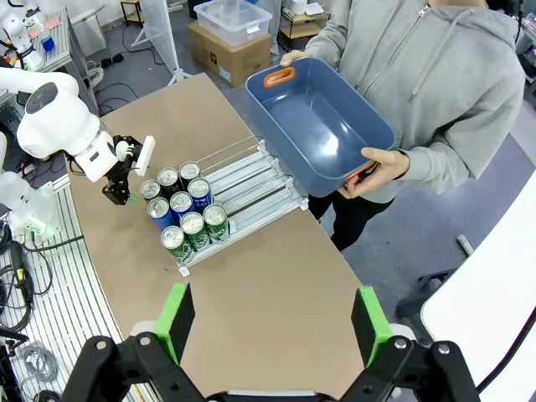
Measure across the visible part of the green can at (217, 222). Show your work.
Real size ~ 4.7 cm
Opposite edges: (206, 226), (227, 220)
Apparent size = sqrt((227 - 206)**2 + (226 - 220)**2) = 22 px
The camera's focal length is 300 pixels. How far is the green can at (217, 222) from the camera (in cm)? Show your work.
Distance from the camera = focal length * real size / apparent size = 300 * 4.7 / 22 = 64.1 cm
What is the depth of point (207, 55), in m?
2.139
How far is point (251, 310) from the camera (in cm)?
70.1
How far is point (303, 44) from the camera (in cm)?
239.7
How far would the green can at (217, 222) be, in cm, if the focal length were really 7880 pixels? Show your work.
Distance from the camera = focal length * real size / apparent size = 7880 * 4.7 / 22 = 1683.5 cm
